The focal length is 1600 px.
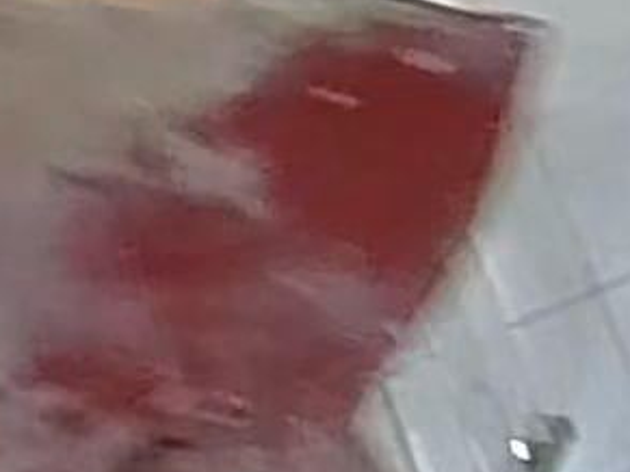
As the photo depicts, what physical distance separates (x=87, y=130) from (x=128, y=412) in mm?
60

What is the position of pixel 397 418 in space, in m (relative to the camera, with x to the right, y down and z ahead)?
(0.083, 0.188, 1.682)

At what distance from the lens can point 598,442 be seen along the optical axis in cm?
251.4

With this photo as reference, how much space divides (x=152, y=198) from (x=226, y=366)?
0.131 feet

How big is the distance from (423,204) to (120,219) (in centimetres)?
5.9

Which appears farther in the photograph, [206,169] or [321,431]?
[321,431]

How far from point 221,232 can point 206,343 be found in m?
0.023

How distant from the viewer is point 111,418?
30.1 centimetres

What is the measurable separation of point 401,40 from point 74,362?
0.273 ft

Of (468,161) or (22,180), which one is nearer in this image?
(22,180)

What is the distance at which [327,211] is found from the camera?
29.6 centimetres

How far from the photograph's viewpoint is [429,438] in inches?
68.87

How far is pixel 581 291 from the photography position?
2.698 metres

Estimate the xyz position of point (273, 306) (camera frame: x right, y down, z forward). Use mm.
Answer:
(-8, 13, 302)

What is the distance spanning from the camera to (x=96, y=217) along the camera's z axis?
0.920 feet

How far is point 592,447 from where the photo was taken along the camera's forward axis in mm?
2496

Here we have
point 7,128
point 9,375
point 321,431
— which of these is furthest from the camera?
point 321,431

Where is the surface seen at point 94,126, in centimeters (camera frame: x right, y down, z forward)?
(-3.8, -1.9, 27.0)

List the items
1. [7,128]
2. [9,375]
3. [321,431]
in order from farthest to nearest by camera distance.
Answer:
[321,431] → [9,375] → [7,128]

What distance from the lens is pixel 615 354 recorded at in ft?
8.675

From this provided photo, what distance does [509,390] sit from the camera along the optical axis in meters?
2.345

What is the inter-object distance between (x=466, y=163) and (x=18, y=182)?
0.085 metres
